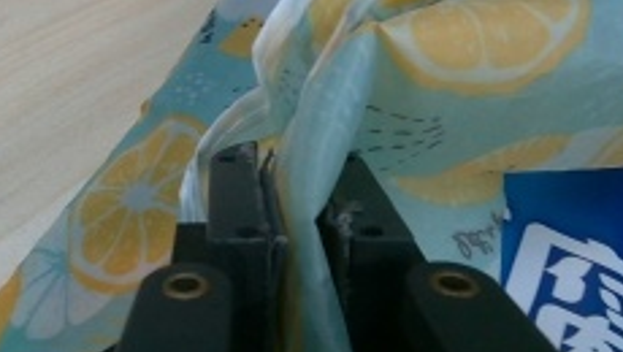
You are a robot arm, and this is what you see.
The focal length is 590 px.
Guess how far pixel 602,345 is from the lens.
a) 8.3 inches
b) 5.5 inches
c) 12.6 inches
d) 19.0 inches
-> b) 5.5 inches
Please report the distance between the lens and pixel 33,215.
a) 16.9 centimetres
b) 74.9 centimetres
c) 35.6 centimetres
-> a) 16.9 centimetres
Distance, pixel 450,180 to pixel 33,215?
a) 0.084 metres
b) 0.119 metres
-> b) 0.119 metres
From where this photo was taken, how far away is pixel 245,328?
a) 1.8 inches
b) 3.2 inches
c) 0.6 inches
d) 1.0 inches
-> b) 3.2 inches
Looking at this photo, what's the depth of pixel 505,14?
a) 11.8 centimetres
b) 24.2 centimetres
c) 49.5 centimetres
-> a) 11.8 centimetres
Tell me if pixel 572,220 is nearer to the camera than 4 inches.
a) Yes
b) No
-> b) No
